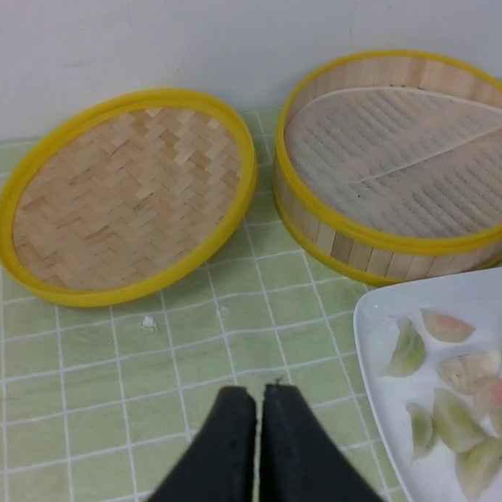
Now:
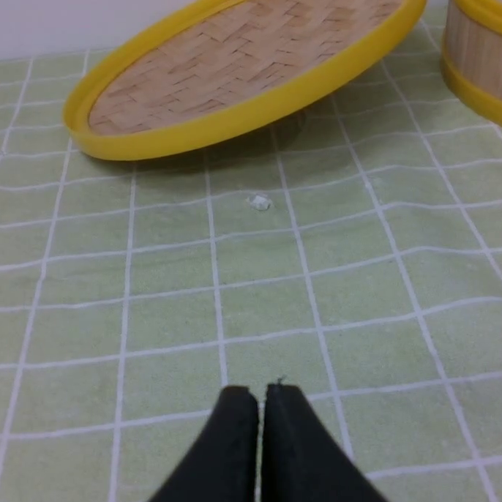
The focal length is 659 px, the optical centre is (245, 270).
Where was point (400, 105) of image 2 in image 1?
[242, 226]
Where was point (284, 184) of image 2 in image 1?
[163, 306]
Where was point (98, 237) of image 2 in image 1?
[38, 358]
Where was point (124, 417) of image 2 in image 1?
out of view
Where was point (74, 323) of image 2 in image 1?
[33, 435]
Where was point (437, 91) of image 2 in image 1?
[268, 212]
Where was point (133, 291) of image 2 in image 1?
[69, 406]
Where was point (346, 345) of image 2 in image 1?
hidden
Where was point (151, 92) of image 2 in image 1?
[58, 208]
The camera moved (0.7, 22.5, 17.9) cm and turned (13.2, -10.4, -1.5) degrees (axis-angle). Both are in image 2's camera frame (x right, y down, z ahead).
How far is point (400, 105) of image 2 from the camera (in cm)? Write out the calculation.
Match in image 1: (242, 226)
Lens distortion: small
With the camera's turn undone = (242, 226) rotated by (-13.2, 10.4, 1.5) degrees = (363, 381)
Disparity in y = 381 - 105 = 276 px
Pixels from centre = 381 - 270 = 111 px
Depth = (focal length * move down - pixels from centre * move ahead) / disparity = (659 * 22.5 - 111 * 17.9) / 276 = (14827.5 - 1986.9) / 276 = 12840.6 / 276 = 46.5 cm
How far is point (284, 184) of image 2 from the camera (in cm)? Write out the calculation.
Match in image 1: (163, 306)
Lens distortion: small
With the camera's turn undone = (163, 306) rotated by (-13.2, 10.4, 1.5) degrees = (280, 462)
Disparity in y = 462 - 184 = 278 px
Pixels from centre = 462 - 270 = 192 px
Depth = (focal length * move down - pixels from centre * move ahead) / disparity = (659 * 22.5 - 192 * 17.9) / 278 = (14827.5 - 3436.8) / 278 = 11390.7 / 278 = 41.0 cm
